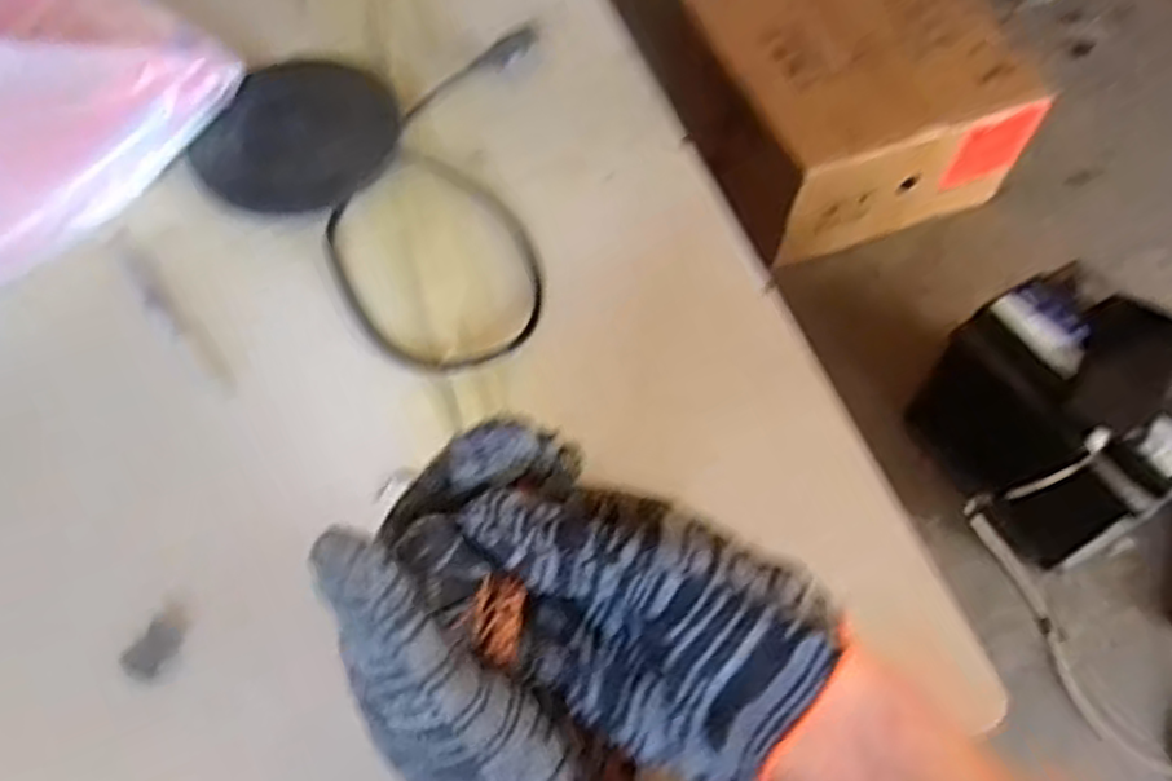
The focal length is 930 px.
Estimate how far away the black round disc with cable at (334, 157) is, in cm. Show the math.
Opposite edges: (187, 150), (535, 330)
Real size ≈ 25.3 cm
Apparent size = sqrt((535 - 187)^2 + (330 - 150)^2) = 392 px
Distance from the camera = focal length * real size / apparent size = 930 * 25.3 / 392 = 60.0 cm
